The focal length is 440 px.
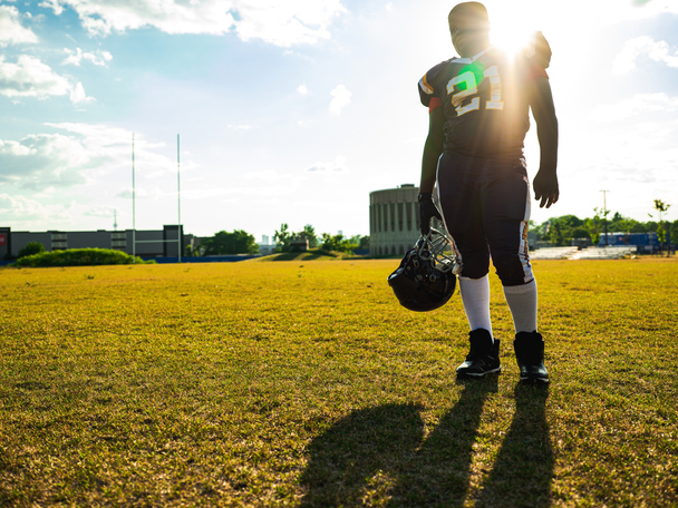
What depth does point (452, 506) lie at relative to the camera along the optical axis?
1.22 meters

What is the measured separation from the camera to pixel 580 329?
3766mm

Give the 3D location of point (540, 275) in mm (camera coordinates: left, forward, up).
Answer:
(-4899, 10813, -526)

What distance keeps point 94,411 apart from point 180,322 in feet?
8.31

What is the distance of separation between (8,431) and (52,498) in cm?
67

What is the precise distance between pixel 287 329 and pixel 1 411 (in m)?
2.29

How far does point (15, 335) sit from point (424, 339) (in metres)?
3.54

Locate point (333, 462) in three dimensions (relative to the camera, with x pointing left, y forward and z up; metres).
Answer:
(0.02, 1.46, -0.69)

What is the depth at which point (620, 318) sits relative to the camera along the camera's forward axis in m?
4.27

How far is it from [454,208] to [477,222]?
0.16 m

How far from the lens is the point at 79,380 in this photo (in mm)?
2431

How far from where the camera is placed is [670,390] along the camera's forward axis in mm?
2142

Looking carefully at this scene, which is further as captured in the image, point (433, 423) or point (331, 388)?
point (331, 388)

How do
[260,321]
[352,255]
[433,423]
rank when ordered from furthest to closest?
[352,255]
[260,321]
[433,423]

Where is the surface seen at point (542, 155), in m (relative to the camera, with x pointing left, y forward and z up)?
(-1.22, 2.64, 0.59)

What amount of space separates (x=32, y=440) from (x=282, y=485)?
3.40ft

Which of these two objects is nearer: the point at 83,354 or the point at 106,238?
the point at 83,354

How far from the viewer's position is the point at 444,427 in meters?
1.74

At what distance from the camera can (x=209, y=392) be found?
2188mm

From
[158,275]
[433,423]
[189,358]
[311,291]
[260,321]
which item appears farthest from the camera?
[158,275]

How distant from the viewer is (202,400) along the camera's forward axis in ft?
6.81

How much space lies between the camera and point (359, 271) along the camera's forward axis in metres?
14.4

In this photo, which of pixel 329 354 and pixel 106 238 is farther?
pixel 106 238
